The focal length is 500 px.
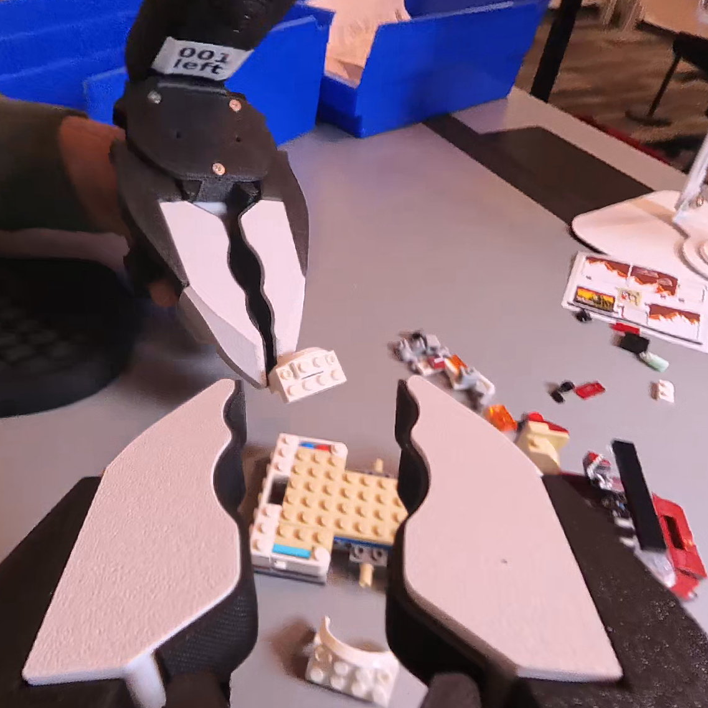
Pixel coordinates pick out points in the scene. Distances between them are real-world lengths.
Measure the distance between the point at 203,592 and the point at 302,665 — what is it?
0.145m

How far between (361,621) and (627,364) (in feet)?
0.805

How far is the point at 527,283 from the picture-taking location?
39.7 centimetres

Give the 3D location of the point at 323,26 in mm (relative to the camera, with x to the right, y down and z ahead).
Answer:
(-31, -299, 509)

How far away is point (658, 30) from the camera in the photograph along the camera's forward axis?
4557 mm

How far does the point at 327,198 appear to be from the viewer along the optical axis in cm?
46.5

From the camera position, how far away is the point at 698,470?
0.277 metres

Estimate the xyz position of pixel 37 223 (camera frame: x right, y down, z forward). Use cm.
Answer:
(-20.0, -8.0, 31.7)

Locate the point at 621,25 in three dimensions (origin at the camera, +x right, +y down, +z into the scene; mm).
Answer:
(2190, -2647, 4681)

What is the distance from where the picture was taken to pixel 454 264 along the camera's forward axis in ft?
1.327

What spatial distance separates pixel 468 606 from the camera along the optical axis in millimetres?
67

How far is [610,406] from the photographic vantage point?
30.7 cm

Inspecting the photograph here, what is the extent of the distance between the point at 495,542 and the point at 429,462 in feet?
0.069

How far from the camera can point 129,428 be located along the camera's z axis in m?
0.257

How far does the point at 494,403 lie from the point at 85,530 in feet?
0.838

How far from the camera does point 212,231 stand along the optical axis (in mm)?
239

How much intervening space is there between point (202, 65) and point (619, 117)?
3.415 m
